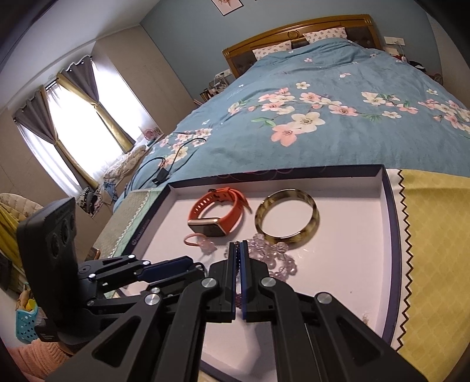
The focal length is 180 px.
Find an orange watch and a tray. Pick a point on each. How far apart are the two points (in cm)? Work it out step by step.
Orange watch: at (213, 227), depth ≈ 18.1 cm
Tray: at (351, 259), depth ≈ 11.4 cm
Offset in the image plane ≈ 11.4 cm
Depth offset = 18.1 - 11.4 = 6.7 cm
Straight-line distance = sqrt(offset in the image plane^2 + depth offset^2) = sqrt(11.4^2 + 6.7^2) = 13.2 cm
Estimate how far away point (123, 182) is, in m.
1.840
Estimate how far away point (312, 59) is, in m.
0.984
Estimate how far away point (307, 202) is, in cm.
16.7
